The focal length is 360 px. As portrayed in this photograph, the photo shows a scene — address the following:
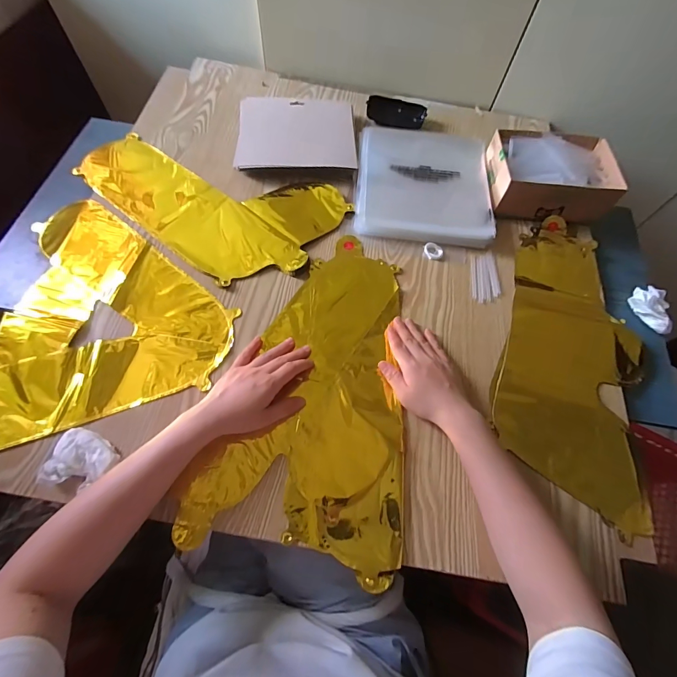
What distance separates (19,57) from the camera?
2.583 feet

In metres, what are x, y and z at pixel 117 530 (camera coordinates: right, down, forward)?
(-0.211, 0.183, 0.341)

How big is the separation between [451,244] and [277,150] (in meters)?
0.341

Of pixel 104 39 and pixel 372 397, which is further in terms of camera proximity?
pixel 104 39

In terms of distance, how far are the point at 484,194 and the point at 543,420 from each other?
1.183 ft

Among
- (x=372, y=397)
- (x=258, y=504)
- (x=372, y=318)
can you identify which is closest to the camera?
(x=258, y=504)

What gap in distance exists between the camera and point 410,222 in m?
0.571

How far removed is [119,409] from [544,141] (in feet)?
2.401

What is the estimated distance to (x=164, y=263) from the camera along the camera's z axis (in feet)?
1.700

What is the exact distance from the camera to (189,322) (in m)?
0.482

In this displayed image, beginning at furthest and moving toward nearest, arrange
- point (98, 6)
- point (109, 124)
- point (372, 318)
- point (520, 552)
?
point (98, 6) > point (109, 124) > point (372, 318) > point (520, 552)

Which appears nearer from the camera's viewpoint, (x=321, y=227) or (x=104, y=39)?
(x=321, y=227)

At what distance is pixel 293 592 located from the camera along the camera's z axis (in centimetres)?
44.7

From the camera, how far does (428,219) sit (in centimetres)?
57.2

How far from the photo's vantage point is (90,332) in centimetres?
46.9

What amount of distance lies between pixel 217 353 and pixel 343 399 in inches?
6.89

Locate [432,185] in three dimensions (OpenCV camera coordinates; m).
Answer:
(0.155, -0.253, 0.590)

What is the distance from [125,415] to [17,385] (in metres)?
0.144

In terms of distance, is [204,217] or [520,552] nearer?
[520,552]

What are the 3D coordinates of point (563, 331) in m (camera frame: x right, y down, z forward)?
(0.322, -0.011, 0.513)

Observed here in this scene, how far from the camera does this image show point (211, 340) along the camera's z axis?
476 mm

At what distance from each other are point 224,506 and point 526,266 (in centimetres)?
53.7

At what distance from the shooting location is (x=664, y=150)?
0.782 metres
